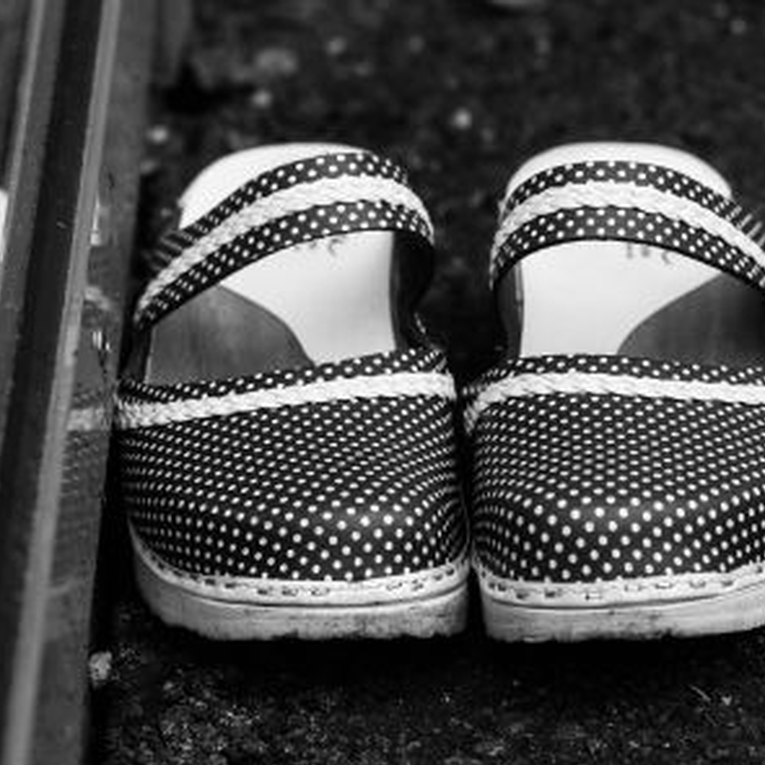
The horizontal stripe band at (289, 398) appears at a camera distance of 774 mm.
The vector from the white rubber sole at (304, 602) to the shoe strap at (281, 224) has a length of 132 mm.
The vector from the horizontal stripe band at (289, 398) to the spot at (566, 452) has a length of 88 mm.
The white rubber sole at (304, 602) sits 736 mm from the camera.
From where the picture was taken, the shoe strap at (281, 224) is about 799 mm away.
